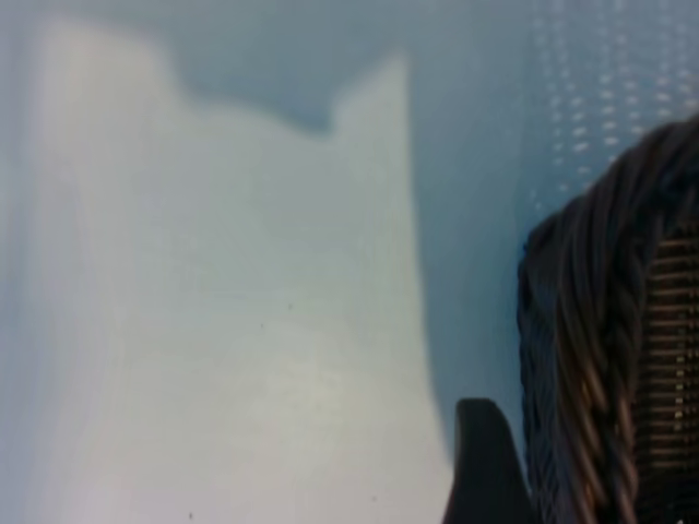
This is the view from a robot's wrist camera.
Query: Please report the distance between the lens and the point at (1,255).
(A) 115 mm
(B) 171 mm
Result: B
